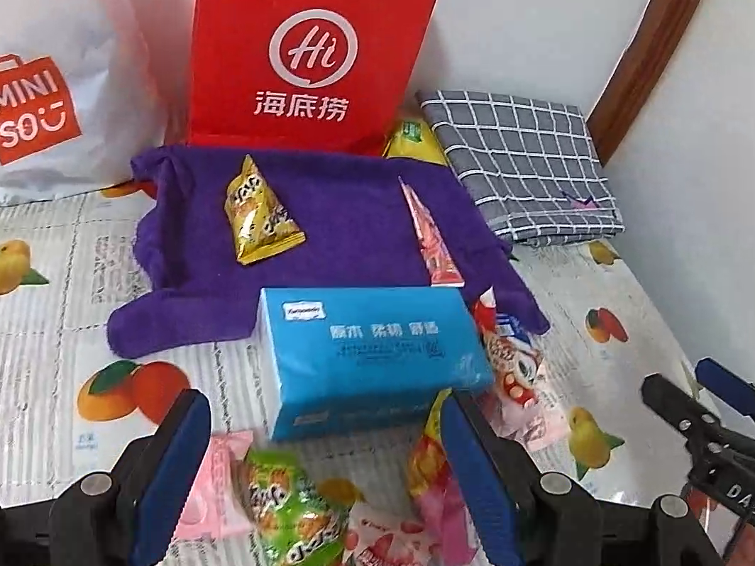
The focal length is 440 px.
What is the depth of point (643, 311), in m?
0.478
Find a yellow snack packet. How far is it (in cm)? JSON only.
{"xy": [259, 215], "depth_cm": 36.5}
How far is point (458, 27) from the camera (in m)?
0.479
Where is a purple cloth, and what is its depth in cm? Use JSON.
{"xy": [333, 226], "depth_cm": 43.1}
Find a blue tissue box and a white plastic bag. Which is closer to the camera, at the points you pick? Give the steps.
Blue tissue box: pixel (369, 357), depth ≈ 26.8 cm
White plastic bag: pixel (25, 42), depth ≈ 24.0 cm
Depths: 24.0 < 26.8
Closer to the camera: white plastic bag
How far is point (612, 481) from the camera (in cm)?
29.8
